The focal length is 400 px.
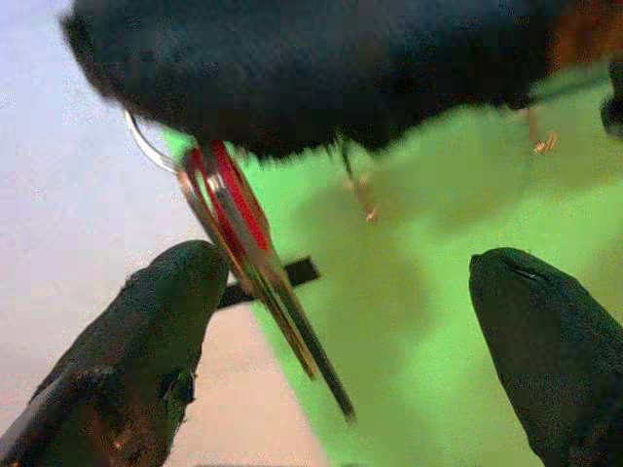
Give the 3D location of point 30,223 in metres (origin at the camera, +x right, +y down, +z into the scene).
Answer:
(-0.183, -0.006, 0.255)

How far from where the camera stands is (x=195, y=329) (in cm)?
8.1

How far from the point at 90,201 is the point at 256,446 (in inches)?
8.65

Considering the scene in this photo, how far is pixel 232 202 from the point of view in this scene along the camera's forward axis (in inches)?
2.64

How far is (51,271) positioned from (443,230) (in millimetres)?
257

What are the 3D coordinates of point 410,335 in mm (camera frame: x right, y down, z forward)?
(62, 67, 259)

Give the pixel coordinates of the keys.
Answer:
[254,263]

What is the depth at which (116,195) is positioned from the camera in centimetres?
24.7

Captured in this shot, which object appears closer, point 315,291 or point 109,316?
point 109,316

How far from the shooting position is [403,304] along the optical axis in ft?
0.828

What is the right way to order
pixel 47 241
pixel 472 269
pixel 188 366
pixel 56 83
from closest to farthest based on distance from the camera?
pixel 188 366 → pixel 472 269 → pixel 56 83 → pixel 47 241

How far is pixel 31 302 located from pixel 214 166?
28.3cm

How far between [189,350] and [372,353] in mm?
208

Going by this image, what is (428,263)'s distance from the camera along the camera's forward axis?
242mm

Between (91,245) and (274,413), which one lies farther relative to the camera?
(274,413)

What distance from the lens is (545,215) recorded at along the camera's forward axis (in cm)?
22.8

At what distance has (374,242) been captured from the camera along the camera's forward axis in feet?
0.796

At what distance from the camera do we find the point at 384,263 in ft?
0.805
